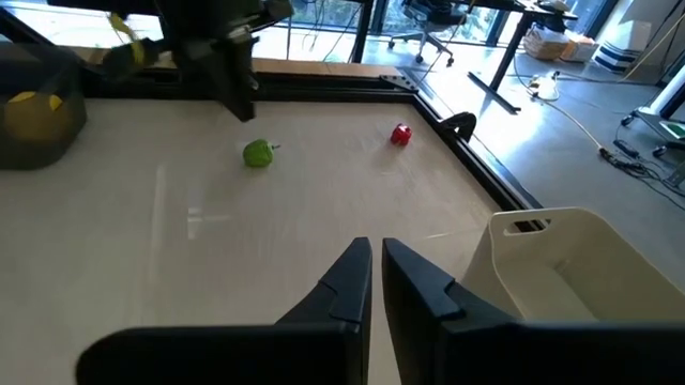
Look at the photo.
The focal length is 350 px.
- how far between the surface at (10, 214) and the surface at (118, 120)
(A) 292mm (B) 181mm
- B
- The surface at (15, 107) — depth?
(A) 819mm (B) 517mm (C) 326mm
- C
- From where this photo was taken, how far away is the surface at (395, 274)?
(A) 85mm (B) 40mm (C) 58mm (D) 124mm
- A
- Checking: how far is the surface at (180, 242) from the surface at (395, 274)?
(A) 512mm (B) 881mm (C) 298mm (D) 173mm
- C
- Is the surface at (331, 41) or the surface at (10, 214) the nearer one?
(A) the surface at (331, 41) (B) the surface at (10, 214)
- B
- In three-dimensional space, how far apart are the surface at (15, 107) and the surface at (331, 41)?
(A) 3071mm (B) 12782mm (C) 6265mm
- A
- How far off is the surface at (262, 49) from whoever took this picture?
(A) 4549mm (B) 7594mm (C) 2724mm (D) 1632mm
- C
